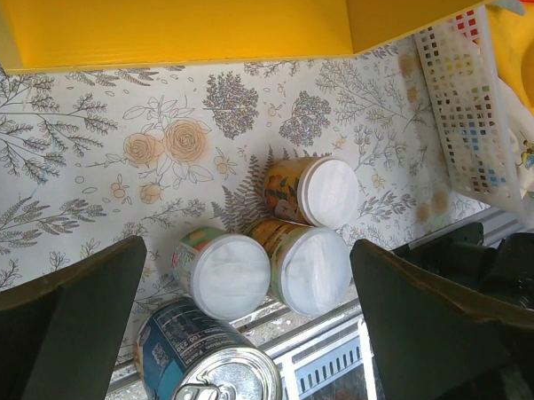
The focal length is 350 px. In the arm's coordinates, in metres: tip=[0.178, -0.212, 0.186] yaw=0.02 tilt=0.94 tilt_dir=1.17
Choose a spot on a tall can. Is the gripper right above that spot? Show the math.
Tall can: pixel (195, 364)
Going straight down, the gripper lands at: (147, 212)
Error right in the picture: about 0.003 m
Error up in the picture: about -0.088 m
Picture right, in the arm's axes = (cos(yaw), sin(yaw)) = (cos(0.02), sin(0.02)) = (1.000, 0.020)
Picture up, in the arm's axes = (-sin(yaw), cos(yaw)) = (-0.020, 1.000)
Move = error right * picture right + error up * picture up = 0.003 * (1.000, 0.020) + (-0.088) * (-0.020, 1.000) = (0.005, -0.088) m
Target = tip + move = (0.178, -0.212) + (0.005, -0.088) = (0.183, -0.300) m
Distance to move = sqrt(0.005^2 + (-0.088)^2) = 0.088 m
Lined up (within 0.02 m)? 0.088 >= 0.02, so no
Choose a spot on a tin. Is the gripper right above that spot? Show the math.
Tin: pixel (221, 267)
Going straight down, the gripper lands at: (147, 212)
Error right in the picture: about 0.038 m
Error up in the picture: about -0.039 m
Picture right, in the arm's axes = (cos(yaw), sin(yaw)) = (cos(0.02), sin(0.02)) = (1.000, 0.020)
Picture up, in the arm's axes = (-sin(yaw), cos(yaw)) = (-0.020, 1.000)
Move = error right * picture right + error up * picture up = 0.038 * (1.000, 0.020) + (-0.039) * (-0.020, 1.000) = (0.039, -0.038) m
Target = tip + move = (0.178, -0.212) + (0.039, -0.038) = (0.217, -0.250) m
Distance to move = sqrt(0.039^2 + (-0.038)^2) = 0.054 m
Lined up (within 0.02 m)? 0.054 >= 0.02, so no
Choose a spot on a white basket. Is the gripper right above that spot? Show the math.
White basket: pixel (454, 47)
Going straight down, the gripper lands at: (147, 212)
Error right in the picture: about 0.335 m
Error up in the picture: about 0.184 m
Picture right, in the arm's axes = (cos(yaw), sin(yaw)) = (cos(0.02), sin(0.02)) = (1.000, 0.020)
Picture up, in the arm's axes = (-sin(yaw), cos(yaw)) = (-0.020, 1.000)
Move = error right * picture right + error up * picture up = 0.335 * (1.000, 0.020) + 0.184 * (-0.020, 1.000) = (0.331, 0.191) m
Target = tip + move = (0.178, -0.212) + (0.331, 0.191) = (0.509, -0.021) m
Distance to move = sqrt(0.331^2 + 0.191^2) = 0.382 m
Lined up (within 0.02 m)? 0.382 >= 0.02, so no
